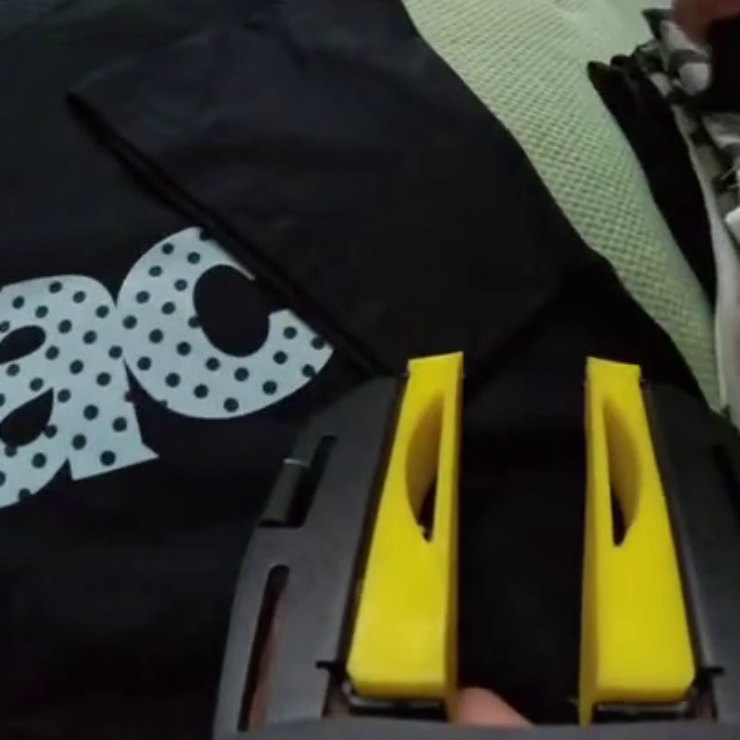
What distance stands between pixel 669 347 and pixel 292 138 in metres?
0.28

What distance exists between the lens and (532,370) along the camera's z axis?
28.1 cm

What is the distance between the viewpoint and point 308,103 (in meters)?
0.32

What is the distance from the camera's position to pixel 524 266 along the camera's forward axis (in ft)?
1.01

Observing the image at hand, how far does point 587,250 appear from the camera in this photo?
0.32 meters

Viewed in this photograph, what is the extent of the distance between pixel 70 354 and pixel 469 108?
0.29 meters

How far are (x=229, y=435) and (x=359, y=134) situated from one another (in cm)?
20.2

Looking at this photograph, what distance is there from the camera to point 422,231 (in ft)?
0.98

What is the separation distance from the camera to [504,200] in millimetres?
321

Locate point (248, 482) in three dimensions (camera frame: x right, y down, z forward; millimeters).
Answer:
(-55, 48, 226)

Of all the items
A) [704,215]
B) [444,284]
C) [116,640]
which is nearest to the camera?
[116,640]

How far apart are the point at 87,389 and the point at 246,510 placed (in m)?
0.09

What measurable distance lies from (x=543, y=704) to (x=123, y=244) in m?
0.31

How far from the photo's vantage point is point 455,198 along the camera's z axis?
0.32 metres

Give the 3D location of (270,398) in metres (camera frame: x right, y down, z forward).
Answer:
(-0.047, 0.013, 0.244)

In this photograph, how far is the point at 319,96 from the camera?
0.32 metres

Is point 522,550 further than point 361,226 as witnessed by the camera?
No

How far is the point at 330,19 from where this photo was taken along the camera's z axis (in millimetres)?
358

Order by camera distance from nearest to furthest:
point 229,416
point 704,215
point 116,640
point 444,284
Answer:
point 116,640 < point 229,416 < point 444,284 < point 704,215

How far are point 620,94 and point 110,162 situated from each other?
421 mm

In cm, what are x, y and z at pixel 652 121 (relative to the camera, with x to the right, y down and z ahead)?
(23.5, -22.7, 37.8)

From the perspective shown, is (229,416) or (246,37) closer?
(229,416)

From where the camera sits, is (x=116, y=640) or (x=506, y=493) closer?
(x=116, y=640)
